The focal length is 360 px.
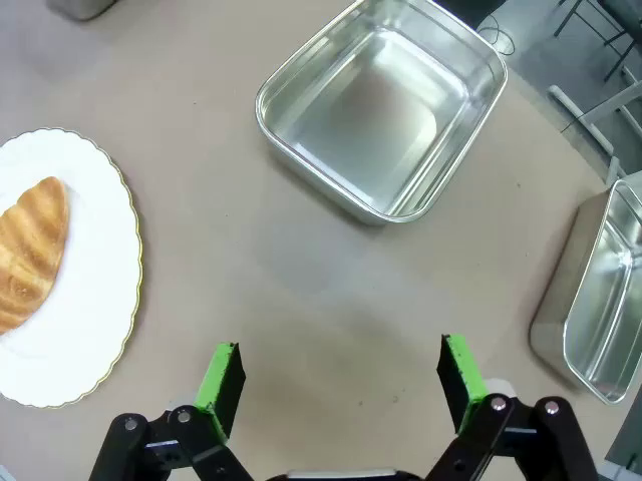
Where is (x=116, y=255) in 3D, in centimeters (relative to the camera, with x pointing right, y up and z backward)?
(-14.2, -0.5, -22.4)

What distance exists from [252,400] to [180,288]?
0.094 meters

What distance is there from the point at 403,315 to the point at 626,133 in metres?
2.182

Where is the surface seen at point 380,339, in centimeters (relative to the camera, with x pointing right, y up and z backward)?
(4.3, -6.6, -25.4)

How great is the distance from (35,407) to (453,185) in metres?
0.392

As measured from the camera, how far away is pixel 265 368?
24.1 cm

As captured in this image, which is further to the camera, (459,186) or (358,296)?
(459,186)

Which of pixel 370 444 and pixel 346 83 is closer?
pixel 370 444

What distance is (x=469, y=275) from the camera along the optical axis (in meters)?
0.269

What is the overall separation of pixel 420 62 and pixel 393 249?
0.172 meters

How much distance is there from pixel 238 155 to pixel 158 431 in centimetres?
20.4

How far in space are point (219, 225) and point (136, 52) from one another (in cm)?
18.1

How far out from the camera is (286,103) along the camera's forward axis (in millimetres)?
245

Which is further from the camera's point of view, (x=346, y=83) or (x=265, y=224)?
(x=346, y=83)

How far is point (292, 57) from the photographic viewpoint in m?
0.213

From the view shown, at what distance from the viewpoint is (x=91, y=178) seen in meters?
0.229

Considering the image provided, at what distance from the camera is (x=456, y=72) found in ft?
0.914

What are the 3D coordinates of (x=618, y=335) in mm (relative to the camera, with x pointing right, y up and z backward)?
(306, -90, -275)

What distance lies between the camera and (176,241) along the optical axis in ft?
0.799

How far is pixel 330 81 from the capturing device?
27.3cm

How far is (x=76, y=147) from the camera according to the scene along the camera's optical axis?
0.228m
